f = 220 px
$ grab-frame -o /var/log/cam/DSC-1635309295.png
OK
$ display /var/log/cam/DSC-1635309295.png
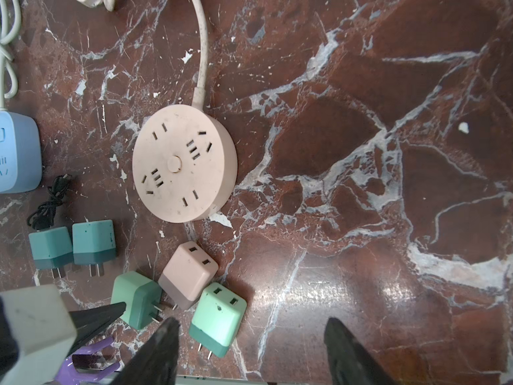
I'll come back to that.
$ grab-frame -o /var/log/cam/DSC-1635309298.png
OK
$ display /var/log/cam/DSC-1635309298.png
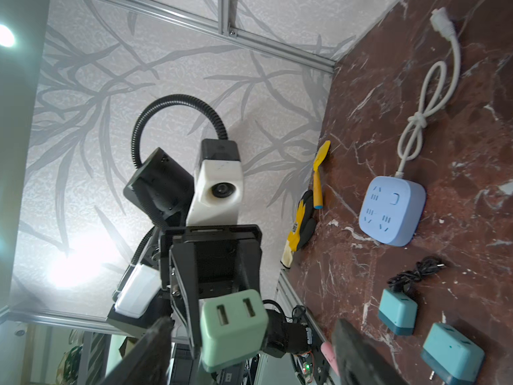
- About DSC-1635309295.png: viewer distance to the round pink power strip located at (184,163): 20 centimeters
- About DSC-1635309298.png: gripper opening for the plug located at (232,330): 4 centimeters
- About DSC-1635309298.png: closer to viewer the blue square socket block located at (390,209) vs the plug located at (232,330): the plug
